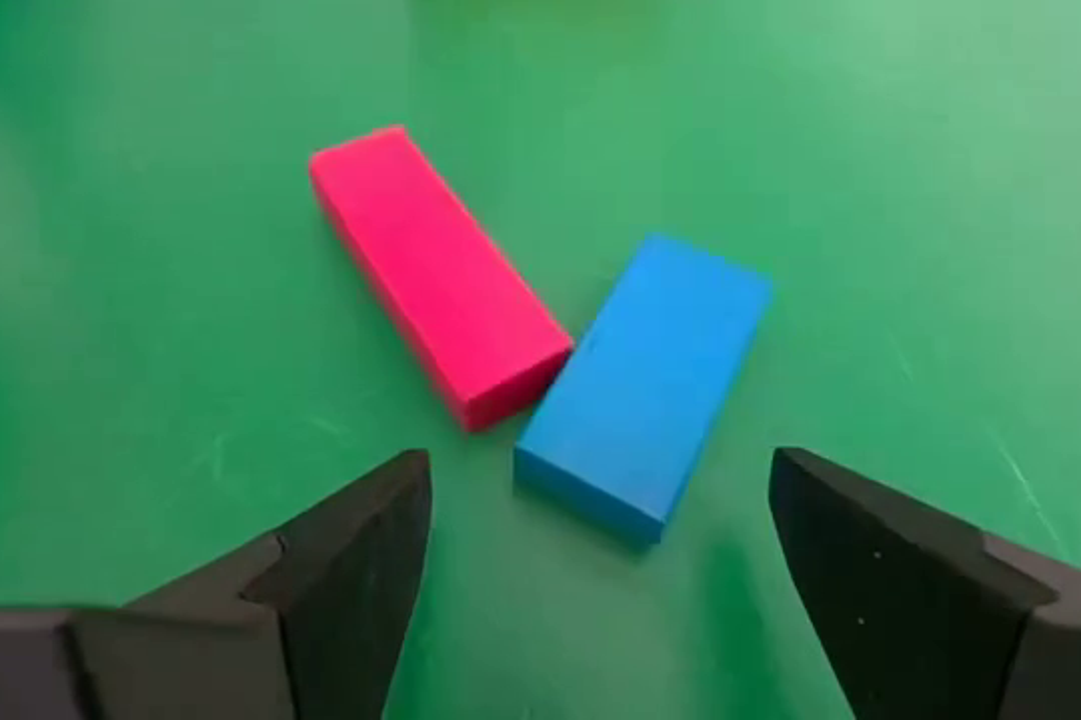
> Sweeping across the picture rightward, which of the blue bar at (647, 385) or the pink-red bar at (437, 271) gets touched first?
the pink-red bar
> If a banner gradually covered the image from the top down, which of the pink-red bar at (437, 271) or the blue bar at (647, 385) would be hidden first?
the pink-red bar
> If a scanner swept across the photo starting from its left edge, which would it reach first, the pink-red bar at (437, 271) or the blue bar at (647, 385)?
the pink-red bar
